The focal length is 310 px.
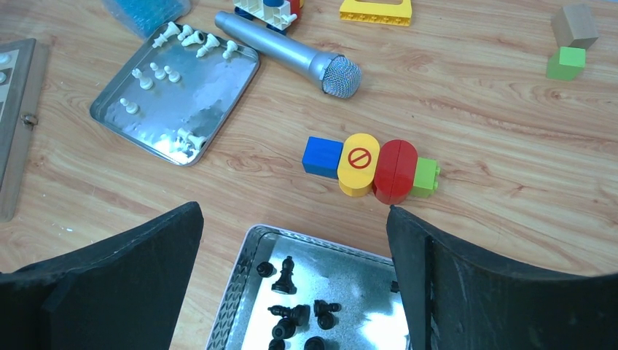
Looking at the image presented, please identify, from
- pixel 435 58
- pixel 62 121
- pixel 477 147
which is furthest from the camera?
pixel 62 121

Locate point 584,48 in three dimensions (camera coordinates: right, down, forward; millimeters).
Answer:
(322, -144, 357)

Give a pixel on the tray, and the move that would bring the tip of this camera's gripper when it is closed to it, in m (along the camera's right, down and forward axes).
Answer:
(342, 284), offset (0.043, 0.094, 0.163)

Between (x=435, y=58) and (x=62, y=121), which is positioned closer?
(x=435, y=58)

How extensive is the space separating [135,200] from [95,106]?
0.511 feet

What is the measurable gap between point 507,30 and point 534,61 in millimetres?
55

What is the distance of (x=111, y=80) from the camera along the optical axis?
439mm

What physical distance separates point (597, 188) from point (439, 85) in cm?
19.1

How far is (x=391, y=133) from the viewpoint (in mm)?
365

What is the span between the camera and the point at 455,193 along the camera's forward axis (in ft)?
1.084

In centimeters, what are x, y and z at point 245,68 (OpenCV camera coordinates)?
(-8.1, -14.2, 42.5)

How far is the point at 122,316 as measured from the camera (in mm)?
85

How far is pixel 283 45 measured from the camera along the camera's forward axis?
39.0 centimetres

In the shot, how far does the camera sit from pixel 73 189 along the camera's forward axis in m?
0.404

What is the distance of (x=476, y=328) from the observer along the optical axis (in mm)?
71

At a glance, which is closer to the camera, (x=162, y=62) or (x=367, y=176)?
(x=367, y=176)

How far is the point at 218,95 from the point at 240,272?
0.235 m

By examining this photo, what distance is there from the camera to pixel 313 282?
31.7 centimetres

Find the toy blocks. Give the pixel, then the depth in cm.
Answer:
(372, 164), 32.2 cm

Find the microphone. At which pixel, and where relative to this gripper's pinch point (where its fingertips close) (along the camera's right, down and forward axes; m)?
(277, 51), offset (-0.030, -0.172, 0.246)
